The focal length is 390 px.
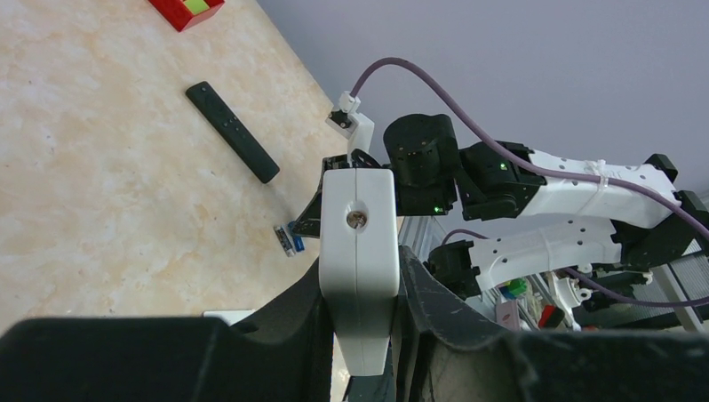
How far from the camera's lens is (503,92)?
28.63 inches

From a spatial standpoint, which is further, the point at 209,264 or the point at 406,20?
the point at 406,20

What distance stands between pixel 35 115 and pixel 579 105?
792mm

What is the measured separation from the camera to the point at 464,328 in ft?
0.266

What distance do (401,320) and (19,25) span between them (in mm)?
457

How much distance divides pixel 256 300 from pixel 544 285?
101.7 cm

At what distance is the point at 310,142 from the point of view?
656 mm

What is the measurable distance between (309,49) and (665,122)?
2.262 feet

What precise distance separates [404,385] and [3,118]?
0.386 metres

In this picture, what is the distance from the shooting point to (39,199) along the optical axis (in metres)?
0.315

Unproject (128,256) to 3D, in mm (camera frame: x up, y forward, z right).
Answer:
(-50, 349, -202)

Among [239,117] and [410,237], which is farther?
[410,237]

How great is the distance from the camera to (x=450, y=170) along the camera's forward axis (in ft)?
1.298

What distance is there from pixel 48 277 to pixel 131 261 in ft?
0.200

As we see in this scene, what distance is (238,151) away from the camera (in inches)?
19.91

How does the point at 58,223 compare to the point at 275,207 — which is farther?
the point at 275,207

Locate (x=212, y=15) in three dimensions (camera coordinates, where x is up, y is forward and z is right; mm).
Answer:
(282, 591, -215)

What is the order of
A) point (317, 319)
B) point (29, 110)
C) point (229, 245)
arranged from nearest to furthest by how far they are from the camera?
1. point (317, 319)
2. point (29, 110)
3. point (229, 245)

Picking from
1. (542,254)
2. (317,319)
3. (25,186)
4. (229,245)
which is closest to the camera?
(317,319)

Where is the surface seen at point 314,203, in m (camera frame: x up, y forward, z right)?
(-0.003, 0.482, -0.049)

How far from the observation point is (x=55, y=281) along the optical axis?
29.9 cm

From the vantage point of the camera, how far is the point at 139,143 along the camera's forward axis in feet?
1.332

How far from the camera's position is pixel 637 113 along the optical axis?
0.678 m
